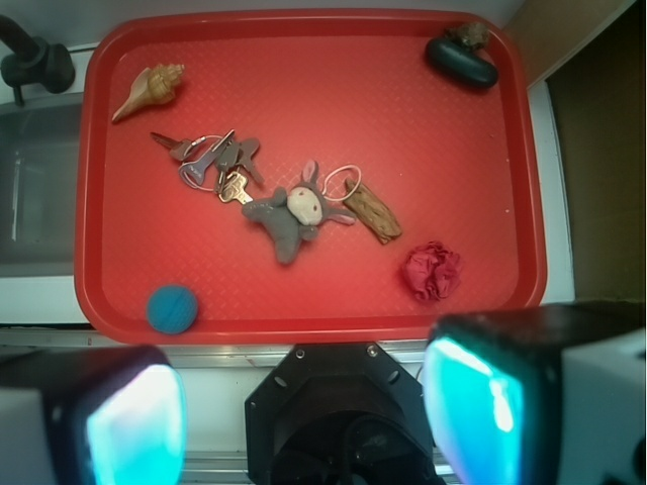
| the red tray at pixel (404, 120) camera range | 12 inches |
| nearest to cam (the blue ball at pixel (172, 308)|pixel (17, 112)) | The blue ball at pixel (172, 308) |
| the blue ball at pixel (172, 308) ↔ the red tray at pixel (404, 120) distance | 11 inches |
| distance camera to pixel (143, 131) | 12 inches |
